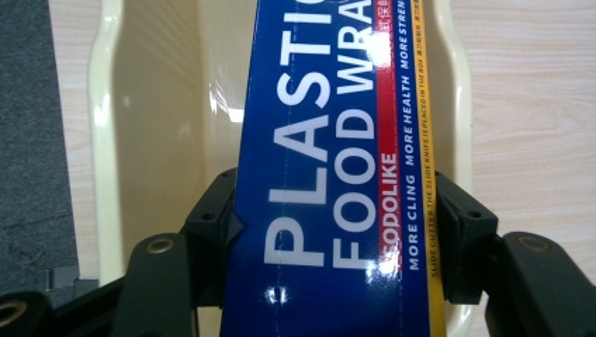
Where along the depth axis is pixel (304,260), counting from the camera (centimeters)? approximately 7.7 centimeters
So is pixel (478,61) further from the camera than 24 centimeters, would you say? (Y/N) Y
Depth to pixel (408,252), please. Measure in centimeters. approximately 7.7 centimeters
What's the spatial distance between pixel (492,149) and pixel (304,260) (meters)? approximately 0.316 meters
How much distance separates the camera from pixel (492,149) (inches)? approximately 12.5 inches
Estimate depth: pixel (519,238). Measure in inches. approximately 2.7 inches
